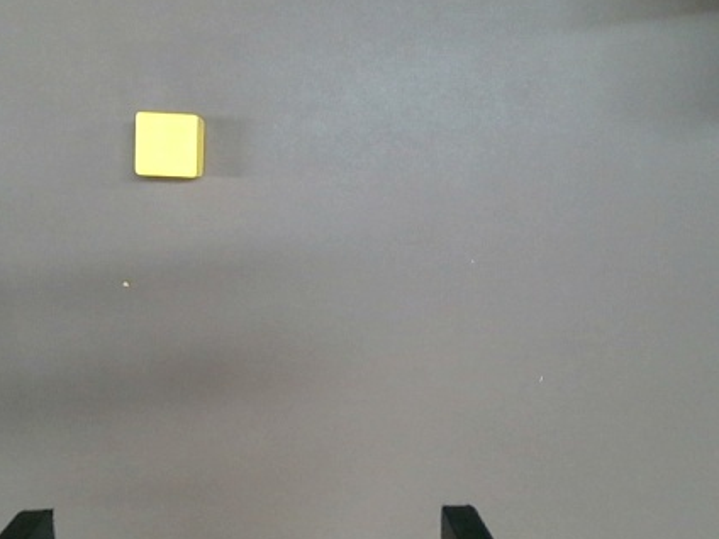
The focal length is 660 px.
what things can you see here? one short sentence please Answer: a yellow block on a plain grey surface with a few tiny pale specks, plus two dark gripper tips at the bottom edge.
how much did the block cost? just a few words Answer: can't tell from a photo
How far away does the block at [168, 144] sit from the point where this was shot? Answer: Estimated at 50.9 centimeters.
What's the camera depth reading for the spot at [475, 256]? Answer: Roughly 59.9 centimeters.
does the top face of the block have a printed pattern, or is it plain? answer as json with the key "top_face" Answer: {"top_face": "plain"}
